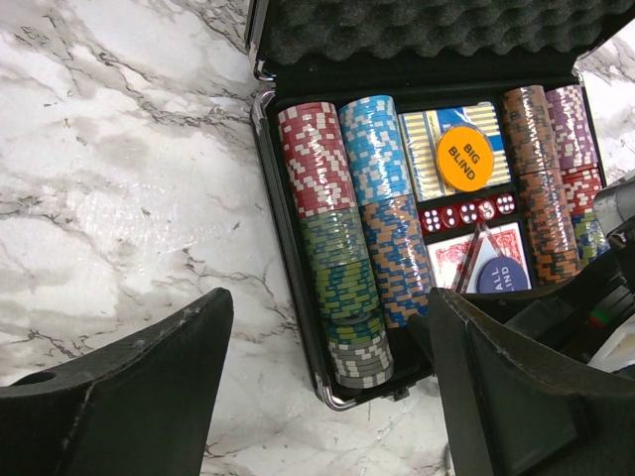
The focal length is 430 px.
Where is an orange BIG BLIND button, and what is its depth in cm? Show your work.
Position in the image: (464, 151)
Edge pixels: (465, 126), (465, 190)
Apparent span = 190 − 126 = 64 px
Real span ≈ 4.9 cm
Depth = focal length × real span / apparent span = 430 × 4.9 / 64 = 32.9 cm
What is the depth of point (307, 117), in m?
0.260
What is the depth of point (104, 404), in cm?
6.9
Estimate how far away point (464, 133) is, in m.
0.318
